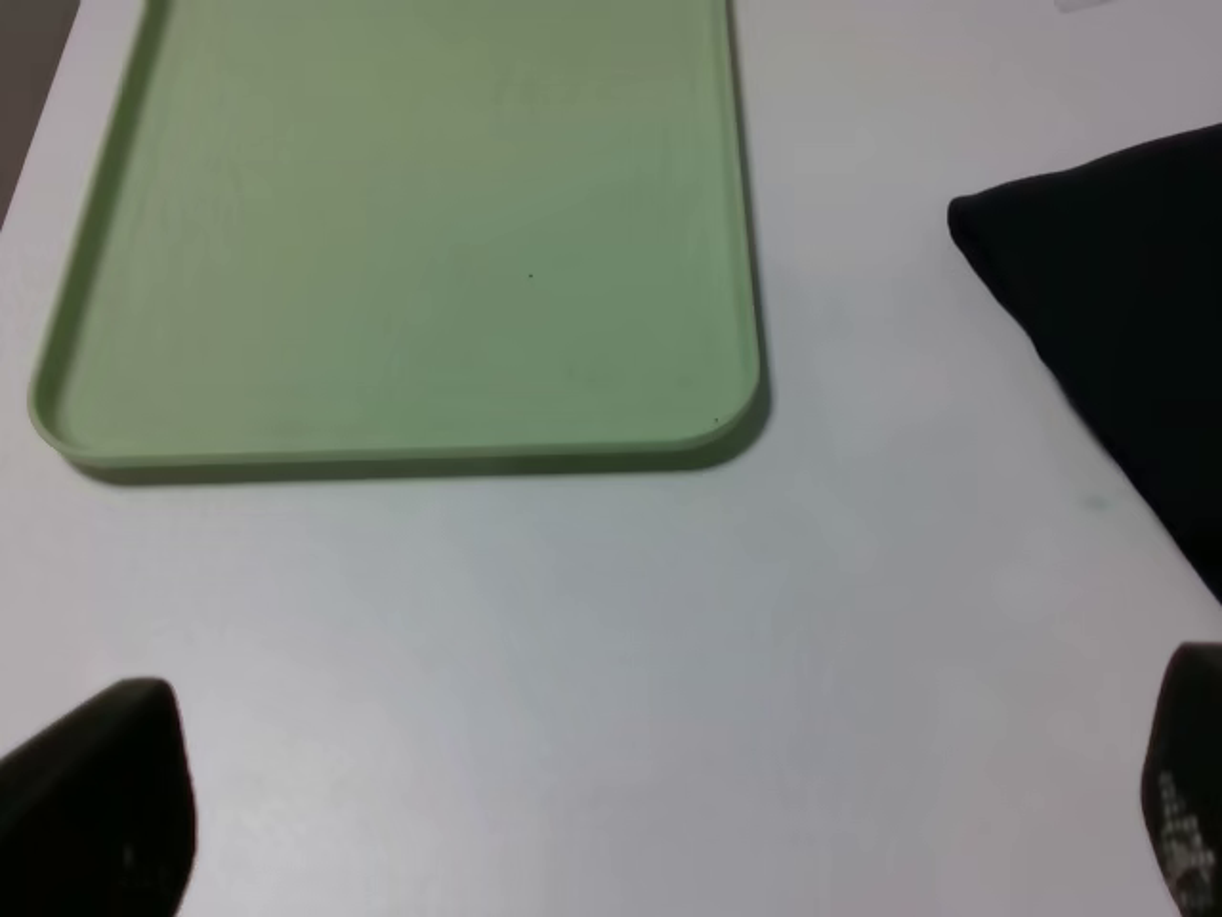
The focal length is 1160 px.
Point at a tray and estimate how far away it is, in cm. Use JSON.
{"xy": [403, 213], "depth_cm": 47.5}
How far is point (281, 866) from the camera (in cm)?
34.4
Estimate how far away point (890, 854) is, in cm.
33.9
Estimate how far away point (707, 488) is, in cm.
40.5
